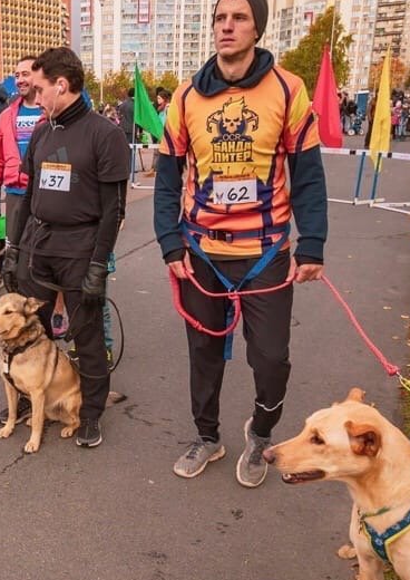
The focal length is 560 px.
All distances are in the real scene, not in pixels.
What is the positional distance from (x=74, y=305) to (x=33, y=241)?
0.48 m

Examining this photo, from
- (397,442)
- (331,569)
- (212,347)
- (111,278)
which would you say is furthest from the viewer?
(111,278)

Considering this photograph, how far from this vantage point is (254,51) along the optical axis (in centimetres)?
287

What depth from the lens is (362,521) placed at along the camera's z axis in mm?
2177

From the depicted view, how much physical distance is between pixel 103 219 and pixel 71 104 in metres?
0.71

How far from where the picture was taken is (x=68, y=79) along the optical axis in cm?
339

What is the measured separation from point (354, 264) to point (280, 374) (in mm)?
5714

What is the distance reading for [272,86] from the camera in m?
2.82

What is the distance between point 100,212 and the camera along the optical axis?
3571mm

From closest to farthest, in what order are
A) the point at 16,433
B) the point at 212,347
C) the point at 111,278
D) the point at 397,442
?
the point at 397,442 → the point at 212,347 → the point at 16,433 → the point at 111,278

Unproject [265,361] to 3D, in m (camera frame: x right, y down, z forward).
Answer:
(0.35, 0.40, 3.15)

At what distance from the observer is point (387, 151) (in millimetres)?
11913

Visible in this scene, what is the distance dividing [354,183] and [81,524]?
48.9ft

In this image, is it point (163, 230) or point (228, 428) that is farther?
point (228, 428)

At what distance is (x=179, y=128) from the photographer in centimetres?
304

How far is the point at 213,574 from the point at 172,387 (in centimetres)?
205

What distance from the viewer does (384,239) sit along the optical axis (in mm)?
10166

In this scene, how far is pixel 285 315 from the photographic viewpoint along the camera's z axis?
3169 millimetres

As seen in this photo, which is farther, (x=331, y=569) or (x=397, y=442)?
(x=331, y=569)

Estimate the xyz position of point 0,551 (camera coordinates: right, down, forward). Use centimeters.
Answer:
(-103, 133, 300)

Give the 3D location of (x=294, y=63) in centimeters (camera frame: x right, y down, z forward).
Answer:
(854, -2157, 5232)

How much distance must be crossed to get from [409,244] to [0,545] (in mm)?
8549
